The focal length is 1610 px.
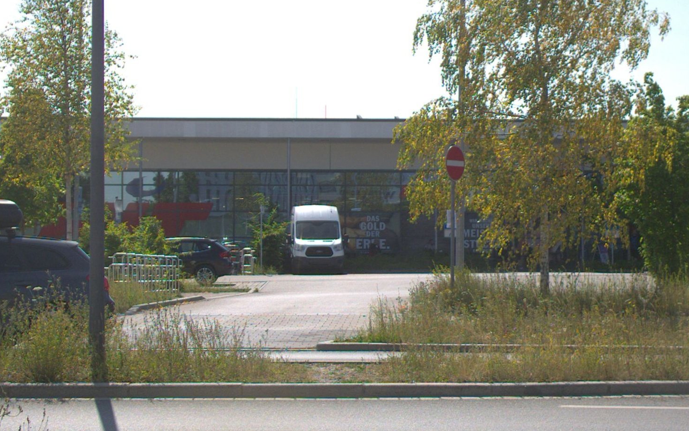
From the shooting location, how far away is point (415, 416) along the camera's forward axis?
1277 centimetres

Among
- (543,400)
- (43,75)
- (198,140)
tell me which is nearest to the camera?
(543,400)

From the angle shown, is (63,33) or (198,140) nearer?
(63,33)

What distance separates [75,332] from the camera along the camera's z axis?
561 inches

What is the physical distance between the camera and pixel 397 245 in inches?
2918

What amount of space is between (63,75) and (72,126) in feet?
3.52

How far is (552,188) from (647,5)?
380cm

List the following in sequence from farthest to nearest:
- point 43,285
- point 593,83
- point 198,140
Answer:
point 198,140
point 593,83
point 43,285

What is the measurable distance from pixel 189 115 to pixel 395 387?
56.3 m

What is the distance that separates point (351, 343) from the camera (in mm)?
20314

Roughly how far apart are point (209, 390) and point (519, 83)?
15501 mm

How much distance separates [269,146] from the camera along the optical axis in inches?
2915

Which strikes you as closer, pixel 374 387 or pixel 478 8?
pixel 374 387

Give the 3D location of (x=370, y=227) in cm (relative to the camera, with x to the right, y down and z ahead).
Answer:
(119, 57, 7412)

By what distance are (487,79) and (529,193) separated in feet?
8.16

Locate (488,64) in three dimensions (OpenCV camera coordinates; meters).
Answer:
(2.61, -2.70, 29.06)

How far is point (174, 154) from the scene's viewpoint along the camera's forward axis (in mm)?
73989

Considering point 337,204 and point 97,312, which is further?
point 337,204

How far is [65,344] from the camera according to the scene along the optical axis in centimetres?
1430

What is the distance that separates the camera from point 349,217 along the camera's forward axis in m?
63.4

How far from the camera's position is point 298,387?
1390 centimetres

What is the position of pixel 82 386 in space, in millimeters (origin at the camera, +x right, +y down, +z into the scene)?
(-2267, 1467, 13946)

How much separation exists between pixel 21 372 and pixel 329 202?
59.7 m
